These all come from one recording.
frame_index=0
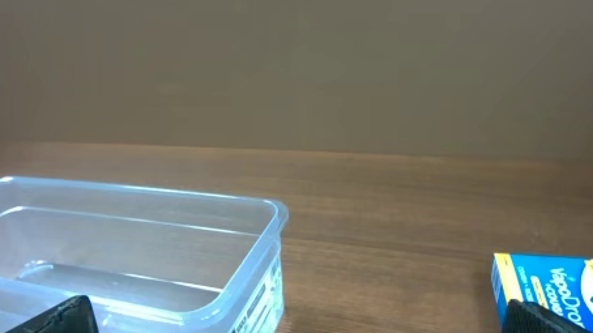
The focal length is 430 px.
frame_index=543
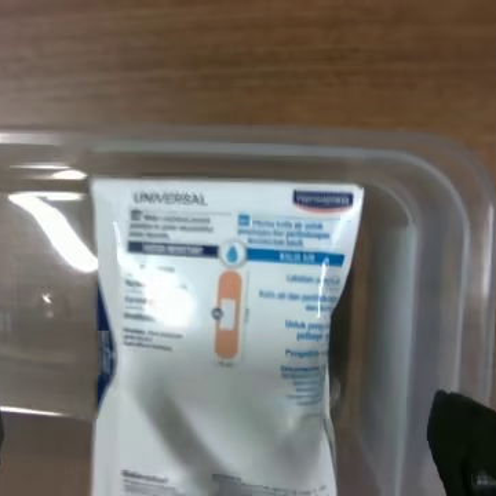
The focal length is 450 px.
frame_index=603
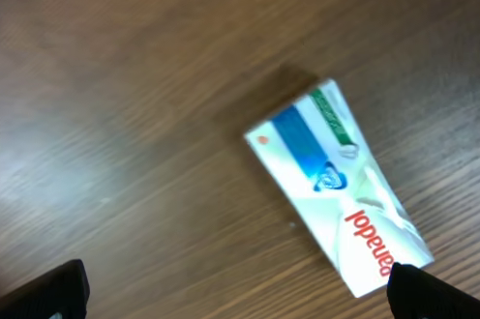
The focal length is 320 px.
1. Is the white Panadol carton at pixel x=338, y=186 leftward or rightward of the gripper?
right
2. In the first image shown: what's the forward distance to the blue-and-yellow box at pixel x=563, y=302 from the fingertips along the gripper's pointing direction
16.2 centimetres
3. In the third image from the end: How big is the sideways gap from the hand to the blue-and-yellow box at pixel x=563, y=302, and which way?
right: 18.0 centimetres
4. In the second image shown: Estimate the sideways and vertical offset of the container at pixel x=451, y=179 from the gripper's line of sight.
right: 9.8 centimetres, then up: 1.7 centimetres
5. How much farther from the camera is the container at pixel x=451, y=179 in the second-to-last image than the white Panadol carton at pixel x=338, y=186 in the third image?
3.6 centimetres
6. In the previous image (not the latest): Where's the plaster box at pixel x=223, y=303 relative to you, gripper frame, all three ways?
left: 0.1 centimetres, then up: 0.5 centimetres, then forward: 3.5 centimetres
